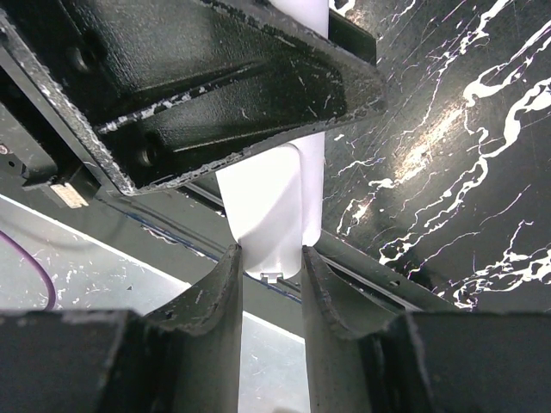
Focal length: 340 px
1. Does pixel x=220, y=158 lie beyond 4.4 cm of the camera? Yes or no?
Yes
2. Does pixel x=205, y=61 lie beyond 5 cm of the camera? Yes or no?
Yes
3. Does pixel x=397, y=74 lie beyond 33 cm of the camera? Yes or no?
No
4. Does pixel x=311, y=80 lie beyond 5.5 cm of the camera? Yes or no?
Yes
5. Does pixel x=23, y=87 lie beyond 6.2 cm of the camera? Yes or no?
Yes
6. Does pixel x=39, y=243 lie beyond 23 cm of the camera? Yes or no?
Yes
